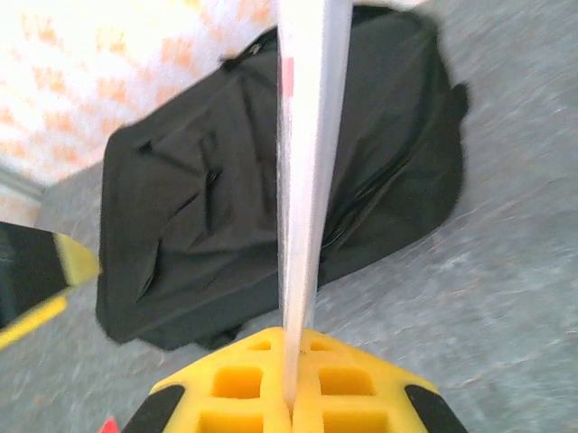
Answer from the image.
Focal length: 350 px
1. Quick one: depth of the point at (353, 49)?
0.314m from the camera.
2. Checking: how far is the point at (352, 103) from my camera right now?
0.296m or so.
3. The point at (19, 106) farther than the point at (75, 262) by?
by 0.385m
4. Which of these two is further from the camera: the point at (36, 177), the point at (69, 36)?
Farther: the point at (36, 177)
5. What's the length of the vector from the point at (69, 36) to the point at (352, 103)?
I'd say 0.463m.
